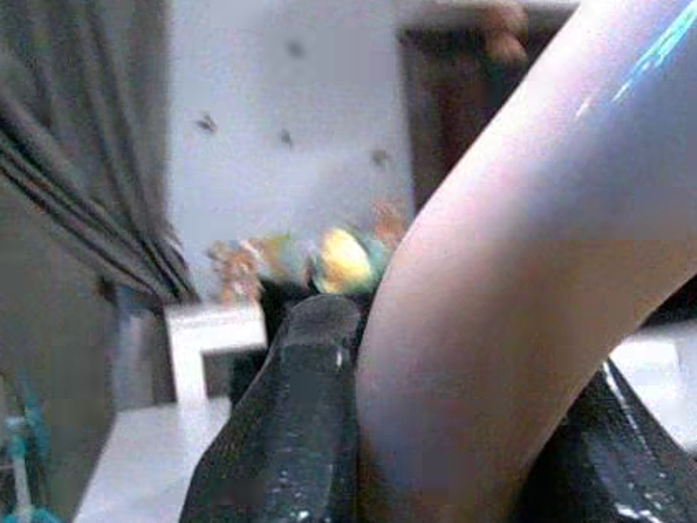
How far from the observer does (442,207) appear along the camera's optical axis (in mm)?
63

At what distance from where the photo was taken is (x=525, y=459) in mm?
64

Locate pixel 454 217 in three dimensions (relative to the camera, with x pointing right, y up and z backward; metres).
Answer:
(0.010, 0.004, -0.061)

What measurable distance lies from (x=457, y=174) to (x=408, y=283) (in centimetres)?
1.2

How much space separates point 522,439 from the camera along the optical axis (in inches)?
2.48

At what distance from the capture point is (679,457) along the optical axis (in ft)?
0.196

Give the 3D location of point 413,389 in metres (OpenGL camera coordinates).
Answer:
(0.006, -0.012, -0.063)

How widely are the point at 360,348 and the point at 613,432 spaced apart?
26 millimetres

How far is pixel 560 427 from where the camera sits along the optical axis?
6.5cm

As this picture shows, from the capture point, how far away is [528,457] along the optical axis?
6.5cm

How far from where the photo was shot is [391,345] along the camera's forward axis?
64mm

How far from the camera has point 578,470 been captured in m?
0.060

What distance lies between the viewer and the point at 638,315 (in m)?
0.061

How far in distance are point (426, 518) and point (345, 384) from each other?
0.050ft

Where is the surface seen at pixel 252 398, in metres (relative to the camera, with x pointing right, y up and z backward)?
(-0.010, -0.014, -0.068)

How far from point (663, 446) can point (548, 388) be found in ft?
0.038
